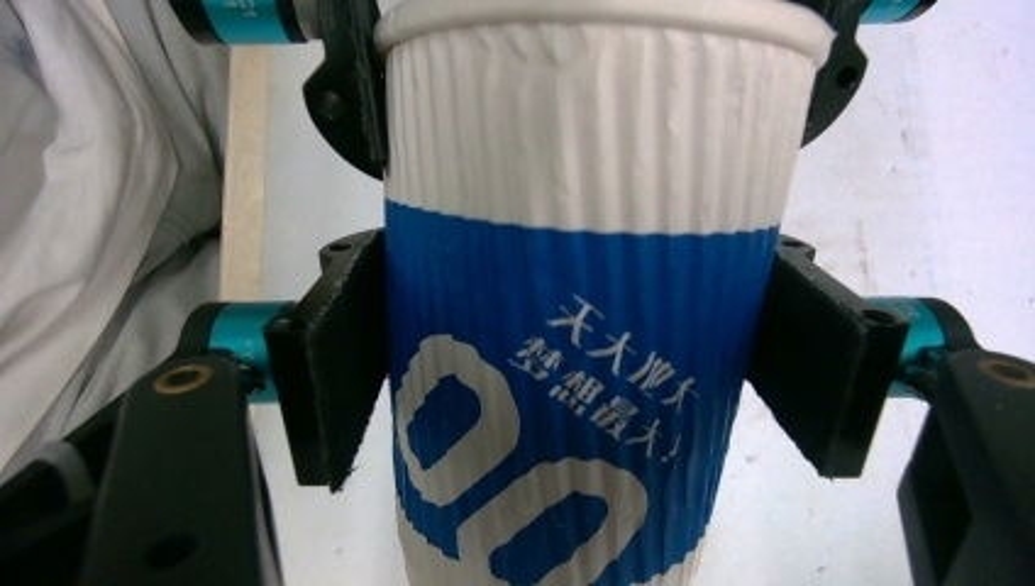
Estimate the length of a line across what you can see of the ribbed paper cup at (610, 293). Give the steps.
Actual size ≈ 5.4 cm
Opposite edges: (389, 293), (762, 293)
Size in the image = 762 − 389 = 373 px
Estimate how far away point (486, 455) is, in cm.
7.0
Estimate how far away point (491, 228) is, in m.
0.06
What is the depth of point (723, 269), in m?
0.07
